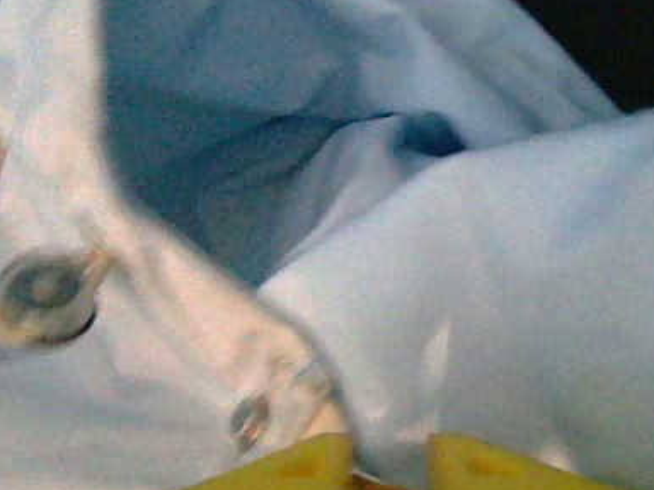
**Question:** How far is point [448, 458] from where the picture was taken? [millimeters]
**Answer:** 81 millimeters

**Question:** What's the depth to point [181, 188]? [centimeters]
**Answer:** 23 centimeters

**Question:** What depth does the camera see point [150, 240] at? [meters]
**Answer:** 0.11 meters

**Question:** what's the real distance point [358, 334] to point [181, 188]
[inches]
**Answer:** 6 inches

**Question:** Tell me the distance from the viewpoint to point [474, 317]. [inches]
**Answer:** 4 inches

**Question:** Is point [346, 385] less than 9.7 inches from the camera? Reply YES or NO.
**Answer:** YES

